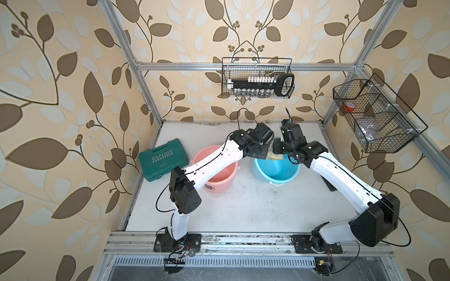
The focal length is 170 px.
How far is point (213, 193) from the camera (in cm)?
89.2
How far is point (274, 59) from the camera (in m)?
0.916
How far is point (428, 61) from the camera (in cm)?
61.1
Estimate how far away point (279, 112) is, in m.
1.204
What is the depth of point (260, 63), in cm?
93.0
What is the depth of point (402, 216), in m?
0.706
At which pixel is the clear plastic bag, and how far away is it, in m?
(370, 130), 0.738 m
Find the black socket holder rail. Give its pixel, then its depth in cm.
(263, 86), 87.1 cm
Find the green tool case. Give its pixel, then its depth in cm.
(156, 162), 96.2 cm
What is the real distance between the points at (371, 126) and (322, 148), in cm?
38.0
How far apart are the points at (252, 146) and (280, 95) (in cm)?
48.2
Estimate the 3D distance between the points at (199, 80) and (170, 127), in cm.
41.3
